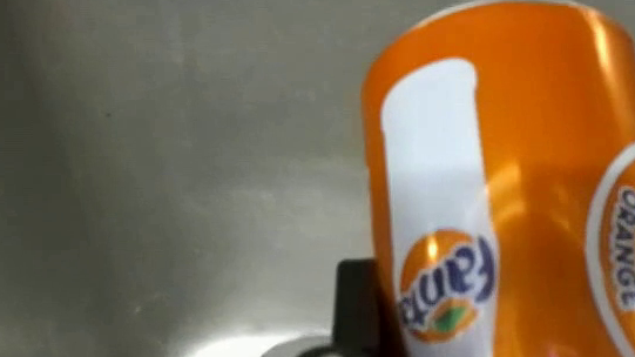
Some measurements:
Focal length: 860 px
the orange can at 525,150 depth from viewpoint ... 14.0 cm
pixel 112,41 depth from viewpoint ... 29.5 cm
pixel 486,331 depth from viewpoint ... 13.1 cm
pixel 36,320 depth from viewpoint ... 28.8 cm
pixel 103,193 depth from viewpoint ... 33.2 cm
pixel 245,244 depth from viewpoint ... 37.3 cm
